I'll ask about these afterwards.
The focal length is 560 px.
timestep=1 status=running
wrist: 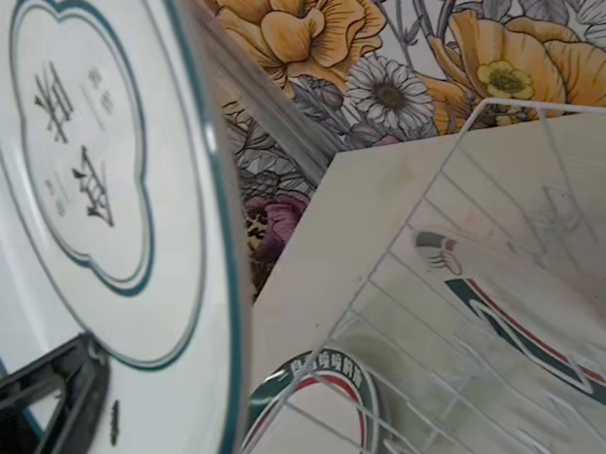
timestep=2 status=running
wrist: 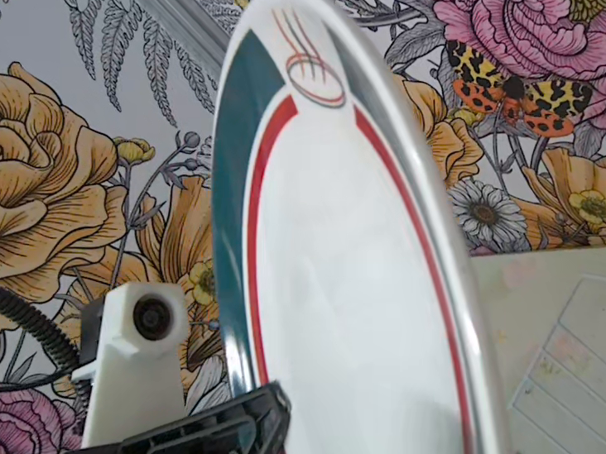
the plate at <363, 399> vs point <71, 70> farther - point <71, 70>
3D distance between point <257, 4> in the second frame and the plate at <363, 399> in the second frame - 4.1 inches
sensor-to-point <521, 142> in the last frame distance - 23.4 inches
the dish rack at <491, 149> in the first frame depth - 23.2 inches
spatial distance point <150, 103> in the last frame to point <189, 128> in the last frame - 2.2 inches
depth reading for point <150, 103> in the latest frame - 29.8 inches
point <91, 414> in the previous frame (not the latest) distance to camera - 7.3 inches
